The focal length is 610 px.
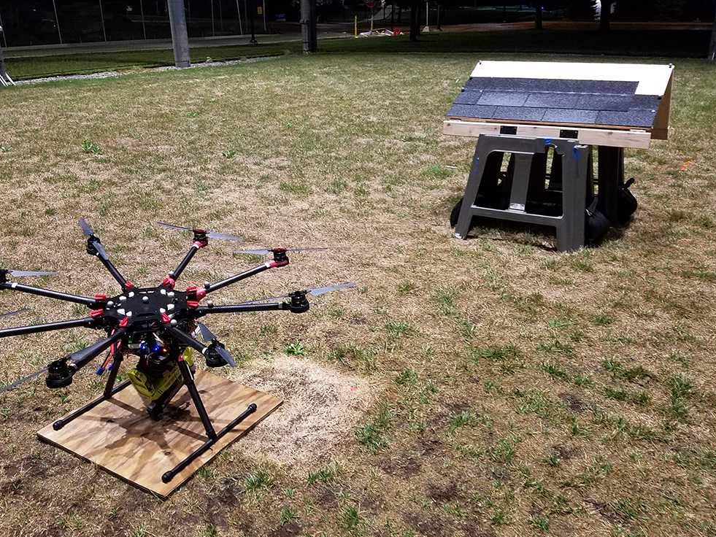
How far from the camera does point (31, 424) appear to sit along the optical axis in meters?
3.26

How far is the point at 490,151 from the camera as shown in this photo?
5.33m

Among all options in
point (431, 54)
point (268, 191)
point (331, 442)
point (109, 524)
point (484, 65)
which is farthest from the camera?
point (431, 54)

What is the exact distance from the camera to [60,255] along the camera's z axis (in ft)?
17.7

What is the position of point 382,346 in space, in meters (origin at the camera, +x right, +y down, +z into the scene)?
(0.16, 0.51, 4.03)

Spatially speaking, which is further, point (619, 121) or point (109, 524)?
point (619, 121)

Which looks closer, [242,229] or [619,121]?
[619,121]

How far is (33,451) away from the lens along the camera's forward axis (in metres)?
3.07

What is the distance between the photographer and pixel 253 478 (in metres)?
2.88

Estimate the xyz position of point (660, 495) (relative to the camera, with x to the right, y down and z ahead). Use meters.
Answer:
(1.36, 1.02, 2.82)

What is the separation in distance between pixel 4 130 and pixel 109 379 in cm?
873

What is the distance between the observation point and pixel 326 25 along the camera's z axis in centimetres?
5255

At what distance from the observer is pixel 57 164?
814 cm

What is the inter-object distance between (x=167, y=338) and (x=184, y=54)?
19031mm

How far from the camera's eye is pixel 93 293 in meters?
4.68

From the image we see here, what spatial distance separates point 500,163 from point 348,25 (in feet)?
165

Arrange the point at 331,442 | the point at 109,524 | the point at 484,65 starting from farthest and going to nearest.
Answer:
1. the point at 484,65
2. the point at 331,442
3. the point at 109,524

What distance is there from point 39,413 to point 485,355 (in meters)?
2.66

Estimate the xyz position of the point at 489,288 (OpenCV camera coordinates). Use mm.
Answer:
(1022, 155, 4793)

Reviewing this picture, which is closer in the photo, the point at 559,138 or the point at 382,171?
the point at 559,138

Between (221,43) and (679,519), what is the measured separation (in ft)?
115

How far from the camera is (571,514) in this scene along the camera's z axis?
272 cm

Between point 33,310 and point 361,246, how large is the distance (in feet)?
9.09
